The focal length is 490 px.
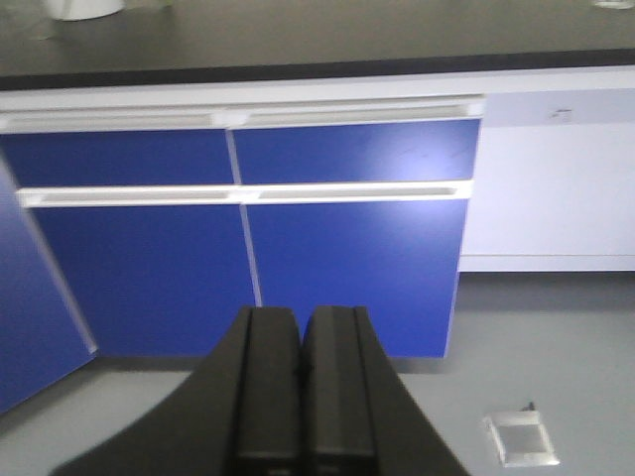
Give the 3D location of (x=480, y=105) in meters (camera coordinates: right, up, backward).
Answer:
(0.263, 0.167, -0.743)

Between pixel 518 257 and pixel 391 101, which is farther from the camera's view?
pixel 518 257

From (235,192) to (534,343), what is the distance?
891 mm

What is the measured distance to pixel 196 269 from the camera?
907 millimetres

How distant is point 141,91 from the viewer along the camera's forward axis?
735mm

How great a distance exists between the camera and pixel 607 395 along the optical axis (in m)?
1.12

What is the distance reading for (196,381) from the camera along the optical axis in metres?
0.09

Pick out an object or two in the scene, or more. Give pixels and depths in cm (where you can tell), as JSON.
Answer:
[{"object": "small square plate", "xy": [519, 438], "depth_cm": 104.0}, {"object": "bench", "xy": [297, 39]}]

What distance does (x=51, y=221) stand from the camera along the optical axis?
2.936 feet

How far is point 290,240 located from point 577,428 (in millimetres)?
758

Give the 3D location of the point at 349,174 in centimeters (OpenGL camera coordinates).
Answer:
(7.2, 7.0, -81.1)

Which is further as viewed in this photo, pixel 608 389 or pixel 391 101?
pixel 608 389

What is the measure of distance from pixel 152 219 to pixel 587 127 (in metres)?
0.93

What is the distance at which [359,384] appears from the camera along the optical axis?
0.09 meters

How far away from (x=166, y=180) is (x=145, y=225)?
0.336 ft

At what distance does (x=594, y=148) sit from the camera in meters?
1.10

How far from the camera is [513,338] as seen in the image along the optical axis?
1.27m

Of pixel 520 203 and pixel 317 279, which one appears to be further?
pixel 520 203
